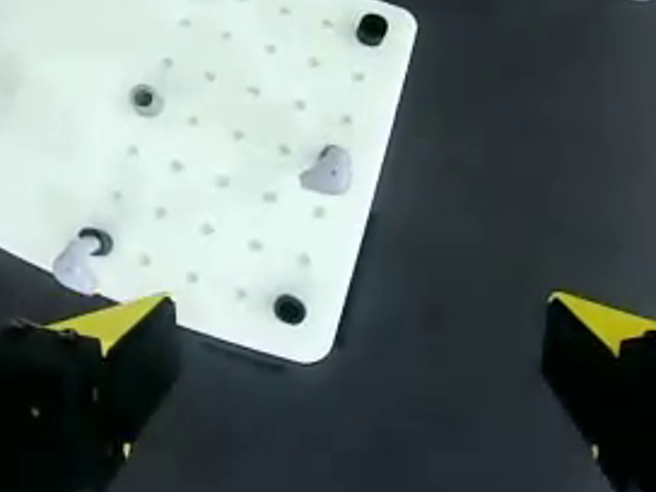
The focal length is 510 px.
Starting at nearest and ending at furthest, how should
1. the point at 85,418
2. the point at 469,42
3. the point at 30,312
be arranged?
the point at 85,418 → the point at 30,312 → the point at 469,42

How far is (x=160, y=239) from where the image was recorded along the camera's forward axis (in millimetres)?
197

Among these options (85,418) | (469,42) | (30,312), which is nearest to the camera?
(85,418)

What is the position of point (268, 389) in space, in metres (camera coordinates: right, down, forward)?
(-0.025, 0.060, 0.206)

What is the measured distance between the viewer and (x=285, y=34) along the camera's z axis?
206 mm

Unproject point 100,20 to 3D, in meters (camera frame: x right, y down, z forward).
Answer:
(-0.105, -0.094, 0.196)

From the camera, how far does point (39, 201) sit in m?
0.191

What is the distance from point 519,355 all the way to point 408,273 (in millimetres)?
66

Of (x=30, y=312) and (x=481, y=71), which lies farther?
(x=481, y=71)

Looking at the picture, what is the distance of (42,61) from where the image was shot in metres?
0.192

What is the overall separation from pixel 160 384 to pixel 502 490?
187mm

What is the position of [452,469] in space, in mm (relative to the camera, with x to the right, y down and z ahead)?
(53, 105, 214)

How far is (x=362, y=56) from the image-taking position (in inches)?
8.27

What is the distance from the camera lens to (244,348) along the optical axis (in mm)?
206

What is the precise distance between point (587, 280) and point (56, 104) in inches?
10.07

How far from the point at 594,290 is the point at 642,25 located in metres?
0.161

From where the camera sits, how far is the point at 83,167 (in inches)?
7.62

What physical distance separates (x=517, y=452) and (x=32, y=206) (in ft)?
0.787

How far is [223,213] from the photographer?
0.657 feet

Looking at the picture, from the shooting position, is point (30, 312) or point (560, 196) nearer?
point (30, 312)

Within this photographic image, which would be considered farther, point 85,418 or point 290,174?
point 290,174

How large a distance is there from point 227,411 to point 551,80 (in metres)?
0.216

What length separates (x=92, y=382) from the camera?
72 mm
